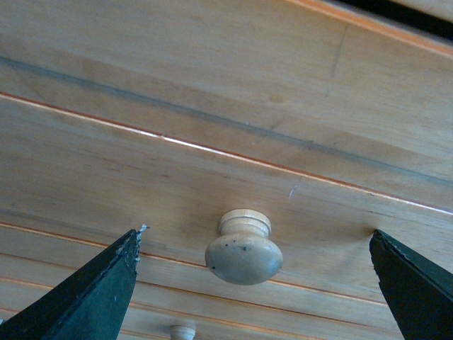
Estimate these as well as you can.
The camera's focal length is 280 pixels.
### Relative to the gripper, how far over to the left or right is the drawer at (212, 163)?
1.2 centimeters to the left

### Report the drawer at (212, 163)'s offset above or below the gripper's aim line in the gripper's frame.
2.9 centimeters up

